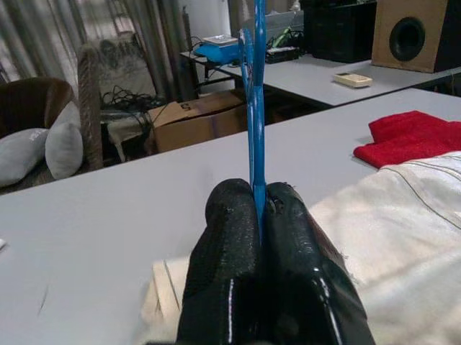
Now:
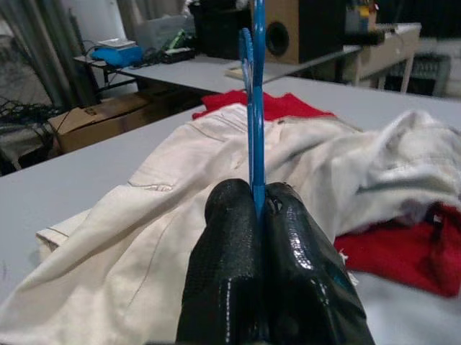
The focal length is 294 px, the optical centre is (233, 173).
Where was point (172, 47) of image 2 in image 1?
[275, 45]
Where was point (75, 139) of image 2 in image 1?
[168, 133]
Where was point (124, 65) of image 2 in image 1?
[223, 63]
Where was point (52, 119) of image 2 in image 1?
[151, 111]
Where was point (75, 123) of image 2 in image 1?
[170, 117]
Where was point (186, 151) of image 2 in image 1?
hidden
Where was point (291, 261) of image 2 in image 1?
on the gripper
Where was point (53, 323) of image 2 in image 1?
out of view
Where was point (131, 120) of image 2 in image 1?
[222, 119]
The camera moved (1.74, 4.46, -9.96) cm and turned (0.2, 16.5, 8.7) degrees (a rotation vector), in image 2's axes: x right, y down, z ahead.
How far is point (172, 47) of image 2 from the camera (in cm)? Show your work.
Match in image 1: (275, 45)
Lens distortion: small
Corrected for the turn = (275, 45) rotated by (-0.2, -16.5, -8.7) degrees = (170, 47)
Parallax in x = 170 − 172 = -2 px, too small to triangulate
Depth ≈ 130.6 cm
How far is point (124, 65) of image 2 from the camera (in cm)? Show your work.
Match in image 1: (223, 63)
Lens distortion: small
Corrected for the turn = (223, 63) rotated by (-0.2, -16.5, -8.7) degrees = (117, 67)
Parallax in x = 117 − 124 = -7 px, too small to triangulate
Depth ≈ 126.0 cm
